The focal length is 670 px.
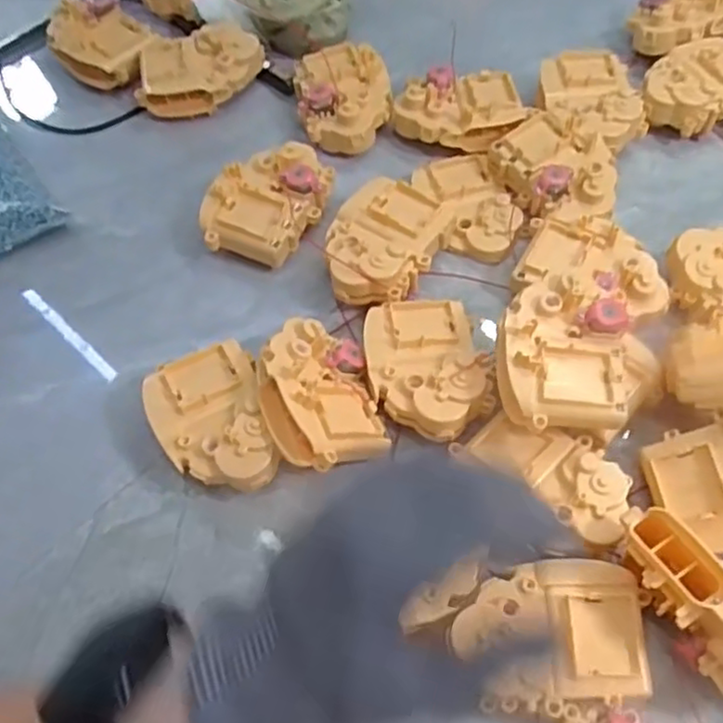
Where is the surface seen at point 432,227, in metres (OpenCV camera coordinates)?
(0.049, -0.090, 0.467)

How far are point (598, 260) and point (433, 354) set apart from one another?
5.31 inches

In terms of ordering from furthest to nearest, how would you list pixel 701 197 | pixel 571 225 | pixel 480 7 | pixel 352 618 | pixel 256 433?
pixel 480 7 → pixel 701 197 → pixel 571 225 → pixel 256 433 → pixel 352 618

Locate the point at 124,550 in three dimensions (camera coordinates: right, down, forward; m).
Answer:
(-0.138, 0.112, 0.395)

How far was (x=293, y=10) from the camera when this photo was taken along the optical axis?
0.583 m

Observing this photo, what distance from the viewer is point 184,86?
1.906 feet

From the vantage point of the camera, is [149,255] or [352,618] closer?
[352,618]

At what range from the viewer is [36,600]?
0.379m

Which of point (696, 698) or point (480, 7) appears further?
point (480, 7)

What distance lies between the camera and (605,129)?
504mm

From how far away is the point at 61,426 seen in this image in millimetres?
446

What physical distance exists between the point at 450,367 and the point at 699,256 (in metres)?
0.183

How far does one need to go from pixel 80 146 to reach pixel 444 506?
49.7cm

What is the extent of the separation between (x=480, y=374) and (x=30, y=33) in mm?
549

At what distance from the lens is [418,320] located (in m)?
0.428

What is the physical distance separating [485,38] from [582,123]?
169 mm

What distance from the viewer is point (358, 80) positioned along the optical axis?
0.550 meters

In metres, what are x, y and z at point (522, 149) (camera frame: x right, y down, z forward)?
(0.117, -0.151, 0.493)

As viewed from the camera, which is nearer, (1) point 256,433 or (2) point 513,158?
(1) point 256,433

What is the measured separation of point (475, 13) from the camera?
0.643 m

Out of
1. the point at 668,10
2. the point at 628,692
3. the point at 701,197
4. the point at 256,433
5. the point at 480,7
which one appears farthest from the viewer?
the point at 480,7

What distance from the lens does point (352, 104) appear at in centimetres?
53.2

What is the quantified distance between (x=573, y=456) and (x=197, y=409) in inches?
8.72
